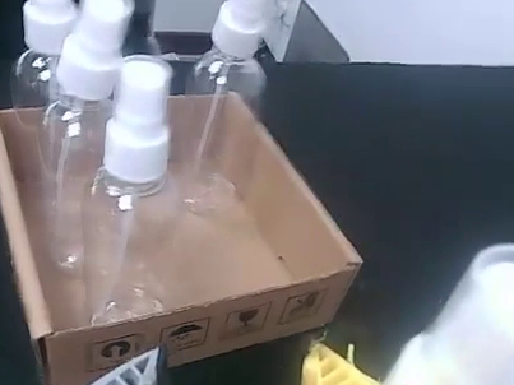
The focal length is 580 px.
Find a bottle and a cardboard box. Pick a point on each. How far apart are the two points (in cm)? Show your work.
Bottle: at (133, 203), depth ≈ 23.1 cm
Cardboard box: at (269, 270), depth ≈ 34.3 cm
Gap across the image ≈ 7.0 cm
Depth gap = 34.3 - 23.1 = 11.2 cm
Total distance = sqrt(gap across the image^2 + depth gap^2) = sqrt(7.0^2 + 11.2^2) = 13.2 cm
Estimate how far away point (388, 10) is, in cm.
115.2
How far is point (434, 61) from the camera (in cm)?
105.4
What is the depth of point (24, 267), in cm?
25.5
